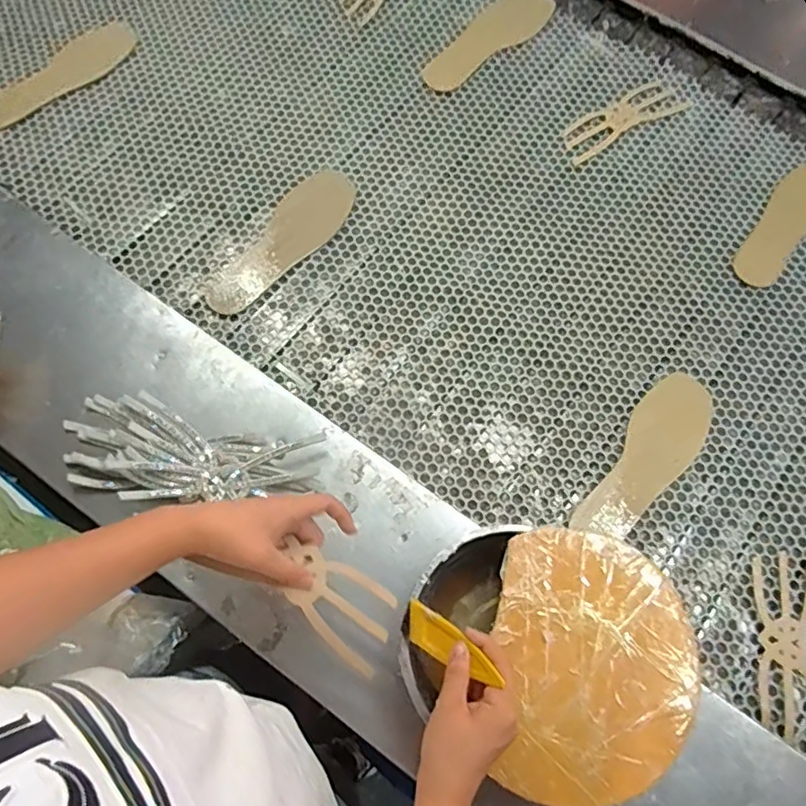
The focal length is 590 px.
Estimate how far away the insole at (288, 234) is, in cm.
78.9
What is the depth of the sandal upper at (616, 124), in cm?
87.2
